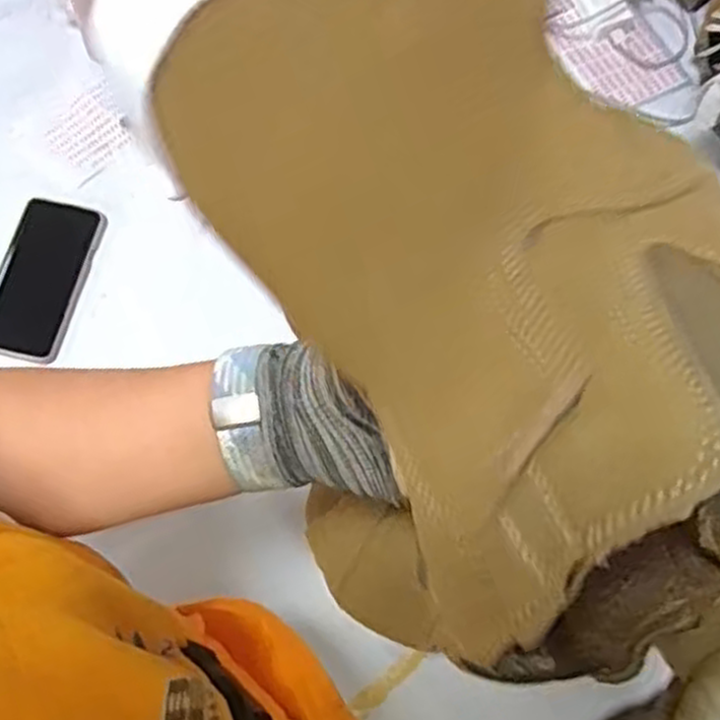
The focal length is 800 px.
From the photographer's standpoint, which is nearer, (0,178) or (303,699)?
(303,699)

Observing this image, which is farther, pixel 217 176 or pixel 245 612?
pixel 245 612

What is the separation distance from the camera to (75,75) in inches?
34.94

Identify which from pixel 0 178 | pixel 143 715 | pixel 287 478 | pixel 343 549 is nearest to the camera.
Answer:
pixel 143 715

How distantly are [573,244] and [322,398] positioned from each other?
0.419 feet

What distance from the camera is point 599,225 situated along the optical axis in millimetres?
226

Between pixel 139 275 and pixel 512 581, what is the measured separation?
666 millimetres

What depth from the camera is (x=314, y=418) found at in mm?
327

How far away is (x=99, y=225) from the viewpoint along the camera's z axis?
796mm

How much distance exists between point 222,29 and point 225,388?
0.476 ft

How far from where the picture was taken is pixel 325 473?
34.4 centimetres

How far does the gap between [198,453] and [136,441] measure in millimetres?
30

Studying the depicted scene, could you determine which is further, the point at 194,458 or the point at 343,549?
the point at 343,549

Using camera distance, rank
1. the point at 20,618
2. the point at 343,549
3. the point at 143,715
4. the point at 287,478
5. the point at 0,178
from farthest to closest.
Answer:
the point at 0,178 → the point at 343,549 → the point at 287,478 → the point at 143,715 → the point at 20,618

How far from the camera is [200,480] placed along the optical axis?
36.7 centimetres

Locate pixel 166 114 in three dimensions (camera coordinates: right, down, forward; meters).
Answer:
(-0.068, -0.083, 0.286)

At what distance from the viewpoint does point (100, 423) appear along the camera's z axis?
0.364m

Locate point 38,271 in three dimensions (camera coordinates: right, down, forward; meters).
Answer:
(-0.317, -0.083, 0.787)

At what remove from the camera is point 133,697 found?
286mm

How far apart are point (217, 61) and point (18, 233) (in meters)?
0.590

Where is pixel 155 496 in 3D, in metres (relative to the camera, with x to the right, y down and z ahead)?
(-0.098, 0.066, 0.373)

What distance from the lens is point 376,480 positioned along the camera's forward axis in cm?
33.5

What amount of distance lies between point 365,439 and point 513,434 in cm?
13.6
